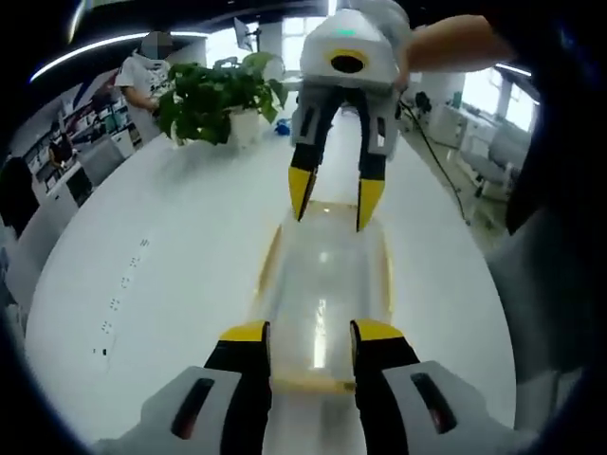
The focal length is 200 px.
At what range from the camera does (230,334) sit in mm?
85

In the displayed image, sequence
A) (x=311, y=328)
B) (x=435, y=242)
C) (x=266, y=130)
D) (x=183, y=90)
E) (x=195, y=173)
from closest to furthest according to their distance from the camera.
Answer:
(x=311, y=328) < (x=435, y=242) < (x=183, y=90) < (x=195, y=173) < (x=266, y=130)

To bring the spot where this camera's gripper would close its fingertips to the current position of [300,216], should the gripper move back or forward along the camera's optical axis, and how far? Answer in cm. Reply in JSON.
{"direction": "forward", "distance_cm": 5.9}

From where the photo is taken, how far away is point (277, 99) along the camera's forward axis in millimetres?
488

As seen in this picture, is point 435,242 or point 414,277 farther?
point 435,242

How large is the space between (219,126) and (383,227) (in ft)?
1.430

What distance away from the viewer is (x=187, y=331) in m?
0.179

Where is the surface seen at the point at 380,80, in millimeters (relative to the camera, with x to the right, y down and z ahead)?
(53, -110, 113)

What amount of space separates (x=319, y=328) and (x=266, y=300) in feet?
0.223

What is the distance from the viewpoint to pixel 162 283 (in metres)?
0.219

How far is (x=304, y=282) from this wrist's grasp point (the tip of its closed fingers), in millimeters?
113

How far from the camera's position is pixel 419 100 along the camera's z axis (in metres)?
2.797

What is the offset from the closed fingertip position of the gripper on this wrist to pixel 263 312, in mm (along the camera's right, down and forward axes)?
(-50, 44, 82)

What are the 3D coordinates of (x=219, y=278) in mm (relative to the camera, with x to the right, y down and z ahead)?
(-116, 65, 235)

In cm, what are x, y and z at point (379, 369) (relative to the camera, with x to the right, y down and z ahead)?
(2.7, 5.5, 6.0)

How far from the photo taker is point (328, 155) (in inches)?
18.62

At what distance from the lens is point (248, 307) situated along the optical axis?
209 millimetres

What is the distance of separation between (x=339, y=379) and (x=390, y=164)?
464 mm

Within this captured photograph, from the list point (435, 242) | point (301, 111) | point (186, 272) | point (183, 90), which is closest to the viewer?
point (301, 111)

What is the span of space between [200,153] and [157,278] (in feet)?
1.434

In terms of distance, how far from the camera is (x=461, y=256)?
0.258 metres

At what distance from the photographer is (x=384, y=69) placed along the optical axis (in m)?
0.104

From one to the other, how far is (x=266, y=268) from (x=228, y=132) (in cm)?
38.4

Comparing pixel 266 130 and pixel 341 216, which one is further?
pixel 266 130

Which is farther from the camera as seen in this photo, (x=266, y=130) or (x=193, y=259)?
(x=266, y=130)

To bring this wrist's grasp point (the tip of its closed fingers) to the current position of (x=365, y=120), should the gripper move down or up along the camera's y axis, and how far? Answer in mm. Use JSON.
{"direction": "up", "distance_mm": 144}
